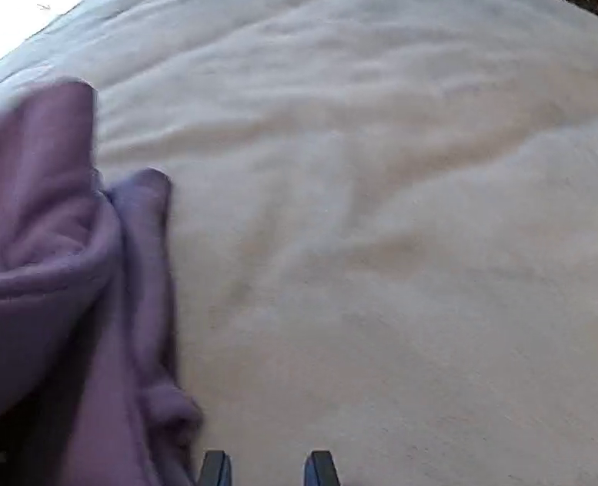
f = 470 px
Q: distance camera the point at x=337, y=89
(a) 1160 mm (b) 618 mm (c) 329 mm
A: (c) 329 mm
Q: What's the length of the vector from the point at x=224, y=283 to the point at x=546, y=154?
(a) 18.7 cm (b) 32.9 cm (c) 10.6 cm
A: (a) 18.7 cm
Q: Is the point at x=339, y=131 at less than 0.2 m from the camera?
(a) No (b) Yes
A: (a) No
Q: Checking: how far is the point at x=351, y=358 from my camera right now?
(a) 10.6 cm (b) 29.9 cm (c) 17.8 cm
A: (c) 17.8 cm
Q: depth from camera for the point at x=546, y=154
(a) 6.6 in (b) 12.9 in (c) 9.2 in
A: (c) 9.2 in
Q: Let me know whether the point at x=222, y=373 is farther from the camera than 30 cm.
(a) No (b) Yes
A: (a) No
